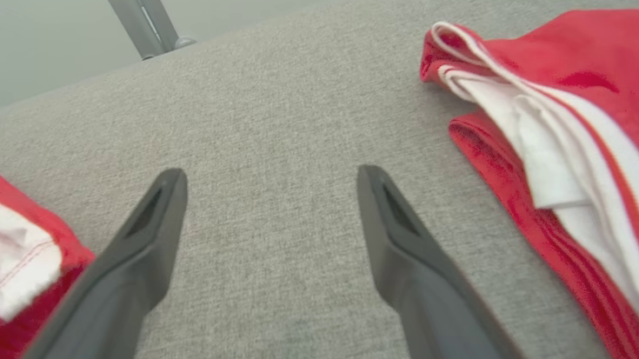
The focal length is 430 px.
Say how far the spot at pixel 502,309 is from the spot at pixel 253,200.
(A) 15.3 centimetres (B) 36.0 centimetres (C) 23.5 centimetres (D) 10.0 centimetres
D
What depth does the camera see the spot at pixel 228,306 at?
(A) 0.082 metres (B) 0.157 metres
B
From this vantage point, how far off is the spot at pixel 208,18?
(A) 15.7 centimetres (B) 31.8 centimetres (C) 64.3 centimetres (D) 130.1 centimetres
C
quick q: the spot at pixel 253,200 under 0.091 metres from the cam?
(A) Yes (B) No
B
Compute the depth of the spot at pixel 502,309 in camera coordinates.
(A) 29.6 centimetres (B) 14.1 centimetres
B
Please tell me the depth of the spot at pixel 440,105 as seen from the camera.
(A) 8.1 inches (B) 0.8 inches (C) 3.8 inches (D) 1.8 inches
A
